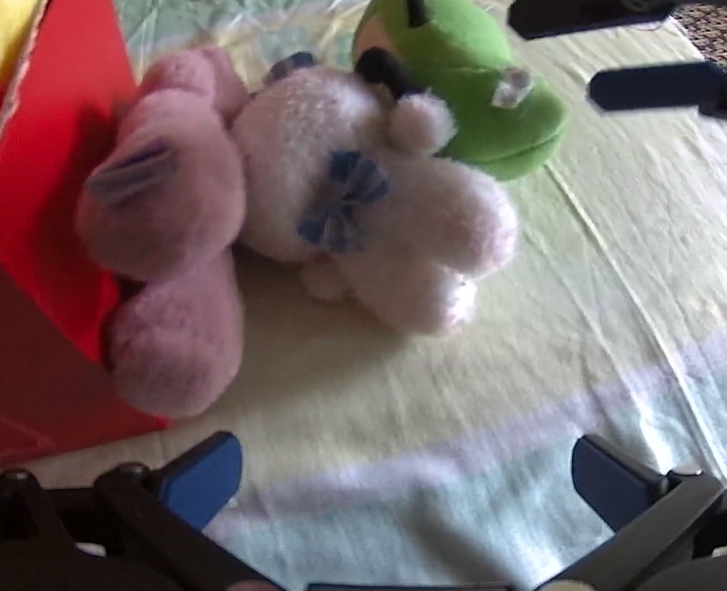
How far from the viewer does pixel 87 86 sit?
17.4 cm

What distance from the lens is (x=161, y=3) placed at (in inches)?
14.10

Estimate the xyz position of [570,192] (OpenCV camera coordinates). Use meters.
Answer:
(0.104, -0.053, 0.254)

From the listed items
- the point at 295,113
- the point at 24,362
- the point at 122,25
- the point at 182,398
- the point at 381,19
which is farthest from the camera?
the point at 122,25

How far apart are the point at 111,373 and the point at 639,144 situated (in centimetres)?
28.8

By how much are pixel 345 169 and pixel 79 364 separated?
0.368 ft

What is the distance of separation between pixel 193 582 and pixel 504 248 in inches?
5.87

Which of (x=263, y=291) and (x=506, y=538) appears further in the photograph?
(x=263, y=291)

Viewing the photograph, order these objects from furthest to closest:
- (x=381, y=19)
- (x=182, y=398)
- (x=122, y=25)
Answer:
1. (x=122, y=25)
2. (x=381, y=19)
3. (x=182, y=398)

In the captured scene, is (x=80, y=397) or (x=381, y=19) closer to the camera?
(x=80, y=397)

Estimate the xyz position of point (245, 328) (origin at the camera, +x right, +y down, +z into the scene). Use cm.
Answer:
(-4.9, 1.3, 21.8)

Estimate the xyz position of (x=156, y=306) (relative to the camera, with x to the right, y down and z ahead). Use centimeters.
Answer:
(-6.1, 0.3, 14.9)

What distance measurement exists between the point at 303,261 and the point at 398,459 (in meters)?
0.087

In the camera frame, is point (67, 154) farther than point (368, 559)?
No

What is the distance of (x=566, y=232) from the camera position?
0.241m

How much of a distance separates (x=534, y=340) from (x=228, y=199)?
0.461 feet

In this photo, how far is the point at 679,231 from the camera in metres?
0.241

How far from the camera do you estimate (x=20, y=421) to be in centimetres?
15.5

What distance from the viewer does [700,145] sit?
0.276 metres

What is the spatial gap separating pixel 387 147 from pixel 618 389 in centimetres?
13.4

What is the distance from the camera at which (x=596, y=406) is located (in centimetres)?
19.7

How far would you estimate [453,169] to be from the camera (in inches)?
7.11

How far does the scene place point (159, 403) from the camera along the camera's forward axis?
15.1 centimetres
